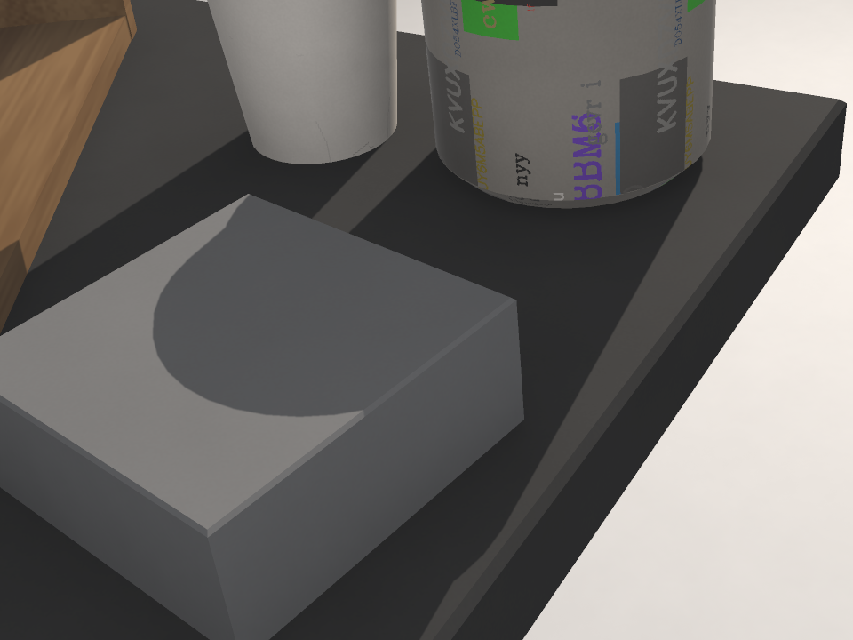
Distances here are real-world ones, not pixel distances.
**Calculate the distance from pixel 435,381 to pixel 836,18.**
approximately 100.6 inches

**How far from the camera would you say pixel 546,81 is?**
approximately 12.7 inches

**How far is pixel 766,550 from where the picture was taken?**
approximately 55.1 inches

